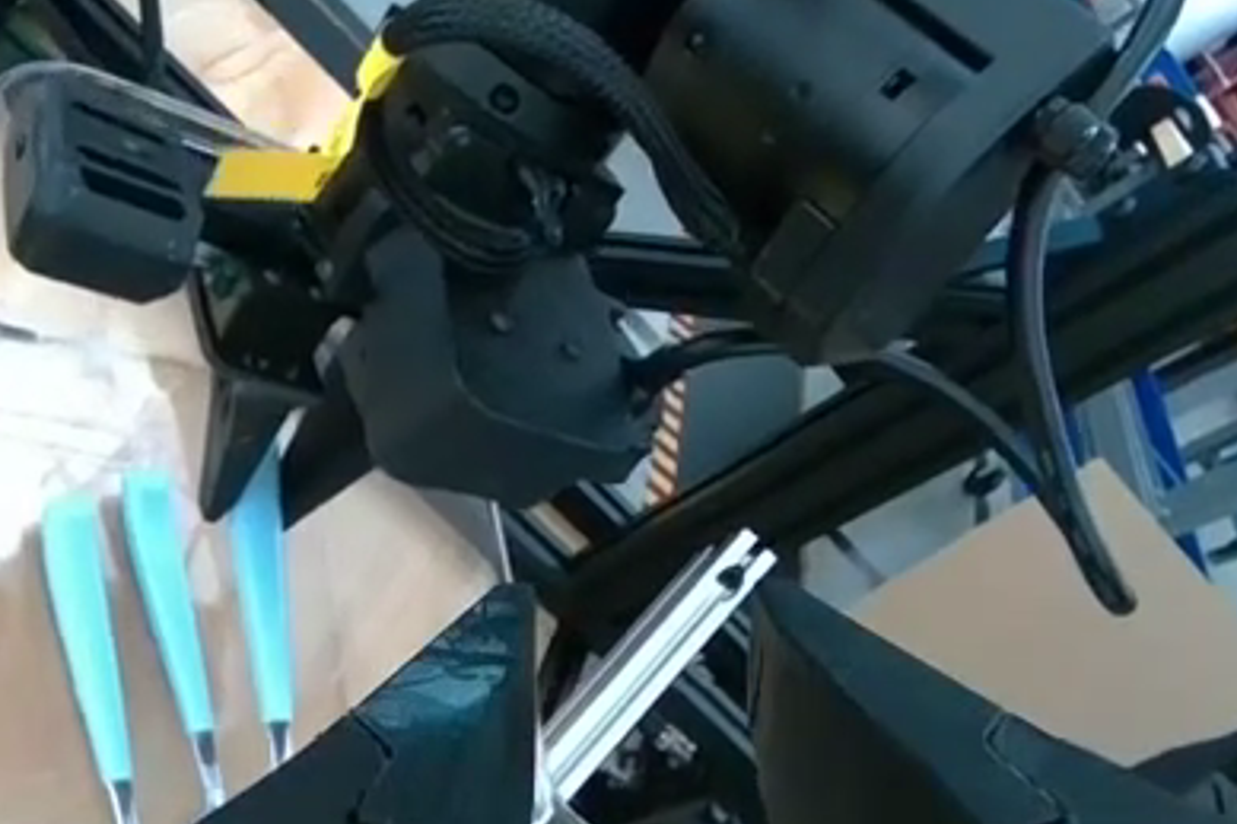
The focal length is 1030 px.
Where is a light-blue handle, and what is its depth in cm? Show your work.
Location: (154, 526)
Edges: (144, 473), (188, 733)
Size in the image = √((188 − 144)² + (733 − 473)²) = 264 px
Real size ≈ 8.7 cm
Distance from the camera = focal length × real size ÷ size in the image = 1030 × 8.7 ÷ 264 = 33.9 cm
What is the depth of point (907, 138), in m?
0.178
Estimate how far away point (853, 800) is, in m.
0.076
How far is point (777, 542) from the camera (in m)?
0.403
